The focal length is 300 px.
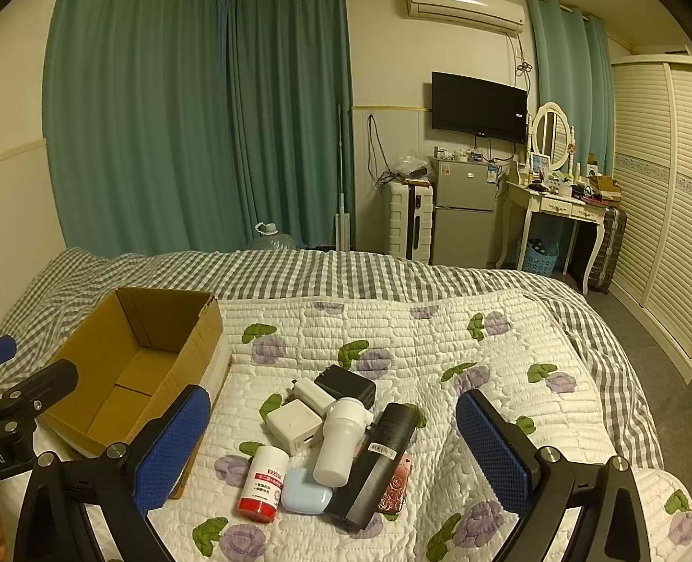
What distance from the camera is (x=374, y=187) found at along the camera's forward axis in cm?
210.9

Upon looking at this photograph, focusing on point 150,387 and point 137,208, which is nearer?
point 150,387

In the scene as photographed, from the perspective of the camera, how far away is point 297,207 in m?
2.287

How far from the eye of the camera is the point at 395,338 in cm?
40.0

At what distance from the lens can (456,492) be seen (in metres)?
0.202

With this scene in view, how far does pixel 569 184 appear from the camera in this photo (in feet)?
5.263

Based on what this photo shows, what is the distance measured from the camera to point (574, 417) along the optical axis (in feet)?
0.703

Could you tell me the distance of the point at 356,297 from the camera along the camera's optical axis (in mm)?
475

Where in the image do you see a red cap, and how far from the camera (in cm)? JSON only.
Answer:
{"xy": [257, 508], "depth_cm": 19.4}

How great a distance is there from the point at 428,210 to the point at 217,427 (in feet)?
5.549

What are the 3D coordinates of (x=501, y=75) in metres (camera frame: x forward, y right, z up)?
(1.557, 1.144, 1.532)

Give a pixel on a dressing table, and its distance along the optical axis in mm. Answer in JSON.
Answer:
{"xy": [560, 206], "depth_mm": 1519}

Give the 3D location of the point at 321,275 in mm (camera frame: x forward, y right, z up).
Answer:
(502, -42, 9)

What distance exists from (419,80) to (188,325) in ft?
7.012

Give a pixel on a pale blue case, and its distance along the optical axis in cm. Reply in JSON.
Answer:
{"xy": [306, 492], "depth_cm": 22.1}

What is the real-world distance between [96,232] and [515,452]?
1.414 metres

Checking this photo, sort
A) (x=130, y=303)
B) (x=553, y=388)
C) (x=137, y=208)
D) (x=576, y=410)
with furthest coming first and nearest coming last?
1. (x=137, y=208)
2. (x=130, y=303)
3. (x=553, y=388)
4. (x=576, y=410)

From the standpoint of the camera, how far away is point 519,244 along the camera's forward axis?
1858mm

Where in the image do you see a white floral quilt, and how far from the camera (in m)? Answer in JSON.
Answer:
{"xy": [431, 345], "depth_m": 0.392}

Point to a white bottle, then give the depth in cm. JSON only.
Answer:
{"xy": [341, 441], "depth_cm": 25.0}

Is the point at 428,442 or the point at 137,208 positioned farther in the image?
the point at 137,208

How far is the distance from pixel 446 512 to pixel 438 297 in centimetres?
35.1

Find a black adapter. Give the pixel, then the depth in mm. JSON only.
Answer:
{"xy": [347, 384], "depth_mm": 329}
